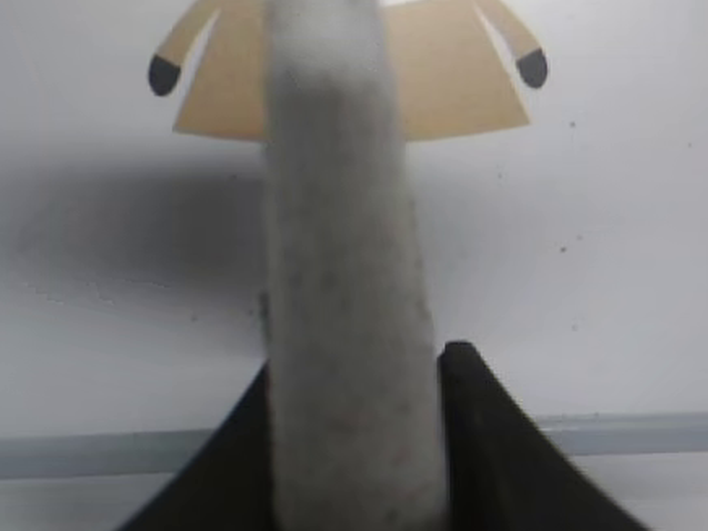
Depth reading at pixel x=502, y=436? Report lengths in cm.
about 9.2 cm
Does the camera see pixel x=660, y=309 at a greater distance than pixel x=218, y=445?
yes
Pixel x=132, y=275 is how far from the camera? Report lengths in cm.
about 14.3 cm
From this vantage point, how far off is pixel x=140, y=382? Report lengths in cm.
about 14.9 cm
